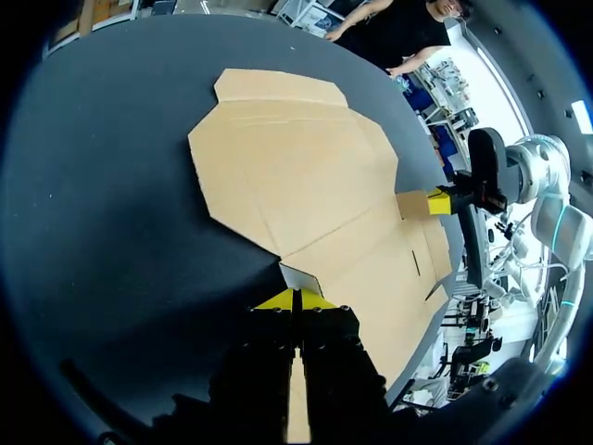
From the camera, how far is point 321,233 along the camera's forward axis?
158 mm

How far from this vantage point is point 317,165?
6.88 inches

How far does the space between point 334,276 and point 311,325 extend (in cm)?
8.5

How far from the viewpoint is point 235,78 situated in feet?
0.47

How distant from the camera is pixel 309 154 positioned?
17.3cm

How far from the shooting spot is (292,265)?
136 millimetres

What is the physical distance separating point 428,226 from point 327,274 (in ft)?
0.71

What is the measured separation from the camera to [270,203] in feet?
0.45

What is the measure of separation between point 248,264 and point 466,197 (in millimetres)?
261

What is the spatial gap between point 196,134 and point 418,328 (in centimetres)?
34.0

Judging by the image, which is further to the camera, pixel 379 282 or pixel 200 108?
pixel 379 282

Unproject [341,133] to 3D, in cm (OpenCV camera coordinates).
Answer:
(5.1, -9.9, 21.1)

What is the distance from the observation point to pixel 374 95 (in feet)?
1.09

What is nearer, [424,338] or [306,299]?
[306,299]

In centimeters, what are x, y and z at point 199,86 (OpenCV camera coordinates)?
(-8.9, -11.8, 13.0)

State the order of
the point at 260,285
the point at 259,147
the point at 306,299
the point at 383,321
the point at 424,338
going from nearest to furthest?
the point at 306,299 < the point at 260,285 < the point at 259,147 < the point at 383,321 < the point at 424,338

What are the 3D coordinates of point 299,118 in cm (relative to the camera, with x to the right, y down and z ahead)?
(0.1, -10.1, 18.0)

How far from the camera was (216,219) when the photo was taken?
0.348ft

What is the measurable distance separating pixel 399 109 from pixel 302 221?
1.522 feet

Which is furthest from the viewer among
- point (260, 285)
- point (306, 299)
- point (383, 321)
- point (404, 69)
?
point (404, 69)

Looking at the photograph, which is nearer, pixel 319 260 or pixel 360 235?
pixel 319 260

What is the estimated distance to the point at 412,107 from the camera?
3.09 metres

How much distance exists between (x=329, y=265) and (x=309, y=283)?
0.04 m
